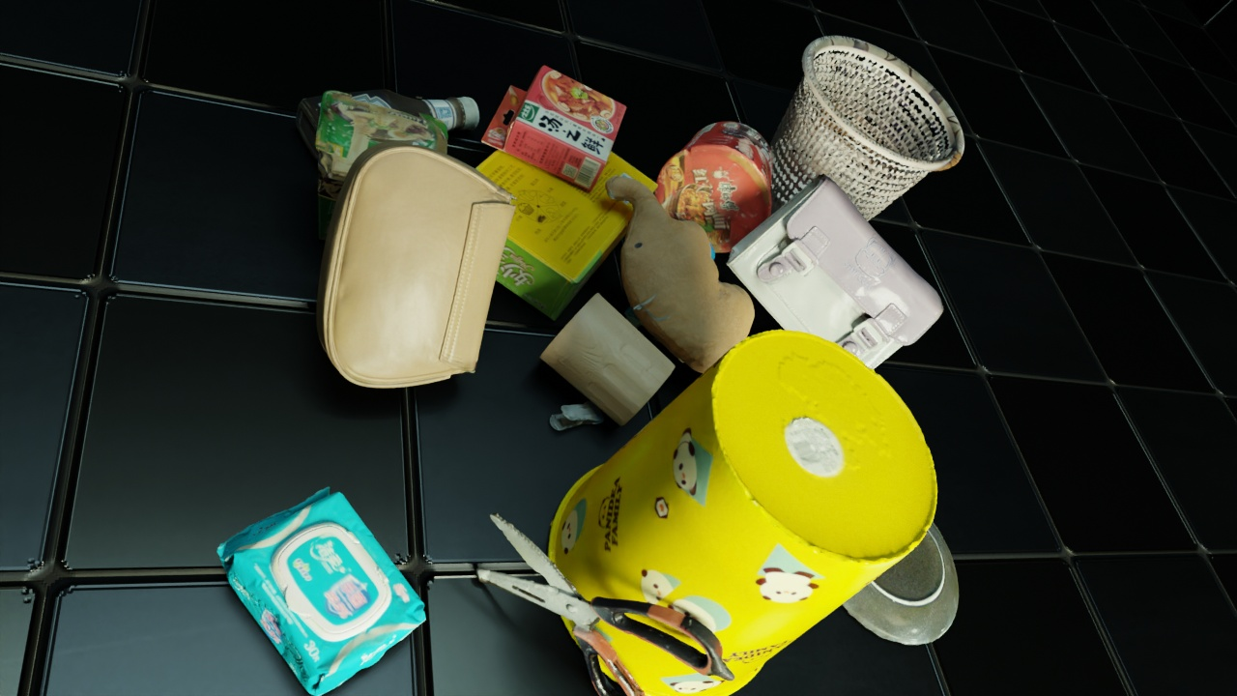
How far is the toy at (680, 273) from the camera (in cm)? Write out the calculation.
Edges: (607, 180), (726, 353)
Real size ≈ 21.6 cm
Apparent size = √((726 − 607)² + (353 − 180)²) = 210 px
Focal length ≈ 890 px
Depth = focal length × real size ÷ apparent size = 890 × 21.6 ÷ 210 = 91.5 cm
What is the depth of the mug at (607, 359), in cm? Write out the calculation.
Edges: (567, 323), (652, 397)
Real size ≈ 11.1 cm
Apparent size = √((652 − 567)² + (397 − 323)²) = 113 px
Depth = focal length × real size ÷ apparent size = 890 × 11.1 ÷ 113 = 87.4 cm
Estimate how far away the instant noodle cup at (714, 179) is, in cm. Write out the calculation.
Edges: (672, 217), (761, 134)
Real size ≈ 14.4 cm
Apparent size = √((761 − 672)² + (217 − 134)²) = 122 px
Depth = focal length × real size ÷ apparent size = 890 × 14.4 ÷ 122 = 105.0 cm
